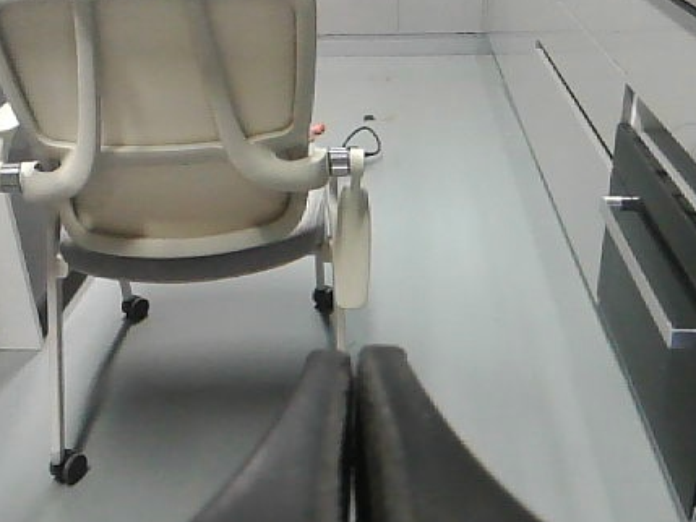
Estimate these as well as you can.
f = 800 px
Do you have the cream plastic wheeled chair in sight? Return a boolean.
true
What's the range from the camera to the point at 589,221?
Close to 1.76 meters.
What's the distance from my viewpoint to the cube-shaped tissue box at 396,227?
I can't answer that: there isn't a cube-shaped tissue box in the photo.
